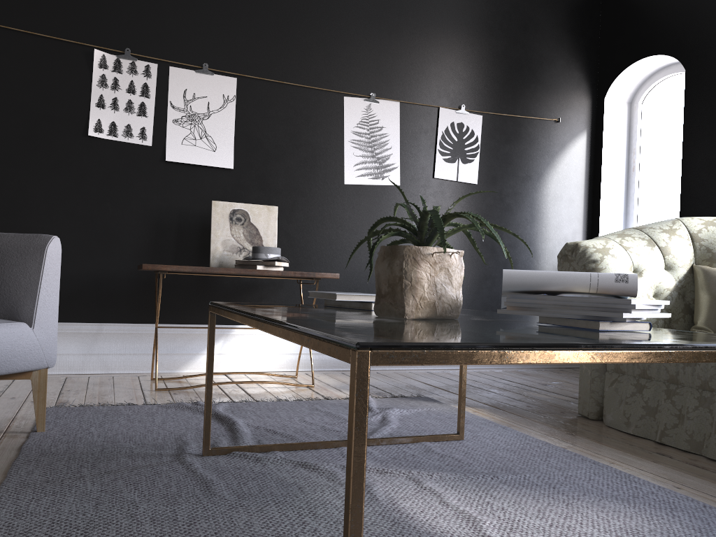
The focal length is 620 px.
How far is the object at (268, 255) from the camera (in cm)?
387.7
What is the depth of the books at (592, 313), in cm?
160.8
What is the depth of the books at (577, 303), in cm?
160.3
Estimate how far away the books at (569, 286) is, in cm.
166.5
